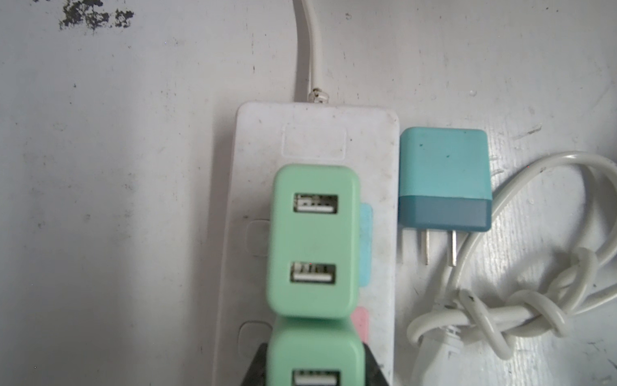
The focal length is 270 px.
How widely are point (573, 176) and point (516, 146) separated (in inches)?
1.32

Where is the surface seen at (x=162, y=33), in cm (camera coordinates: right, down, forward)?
(-8.9, -9.1, 17.2)

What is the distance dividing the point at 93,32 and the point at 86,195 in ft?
0.314

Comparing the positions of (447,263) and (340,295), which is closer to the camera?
(340,295)

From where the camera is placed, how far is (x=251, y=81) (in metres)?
0.164

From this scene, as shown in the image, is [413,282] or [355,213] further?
[413,282]

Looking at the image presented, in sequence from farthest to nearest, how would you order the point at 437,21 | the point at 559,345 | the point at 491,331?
the point at 437,21 > the point at 559,345 > the point at 491,331

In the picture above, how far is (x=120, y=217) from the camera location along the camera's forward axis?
0.523 ft

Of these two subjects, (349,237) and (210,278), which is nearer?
(349,237)

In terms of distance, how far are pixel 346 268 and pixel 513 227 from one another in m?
0.124

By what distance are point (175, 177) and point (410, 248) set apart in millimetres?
139

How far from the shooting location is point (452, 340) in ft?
0.397

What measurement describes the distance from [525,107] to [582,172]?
4.5 cm

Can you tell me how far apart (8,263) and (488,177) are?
0.263 meters

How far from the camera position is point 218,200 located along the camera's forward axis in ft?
0.515

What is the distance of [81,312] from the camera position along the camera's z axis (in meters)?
0.154

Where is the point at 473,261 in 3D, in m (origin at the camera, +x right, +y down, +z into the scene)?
(0.089, 0.035, 0.145)

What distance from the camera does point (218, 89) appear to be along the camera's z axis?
0.165 metres

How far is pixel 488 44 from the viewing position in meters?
0.159

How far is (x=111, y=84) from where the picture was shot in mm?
170

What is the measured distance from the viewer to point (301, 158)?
0.413 ft

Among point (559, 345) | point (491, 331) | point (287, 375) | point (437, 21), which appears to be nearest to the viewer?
point (287, 375)

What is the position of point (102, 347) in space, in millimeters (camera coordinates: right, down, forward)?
(-114, 80, 151)
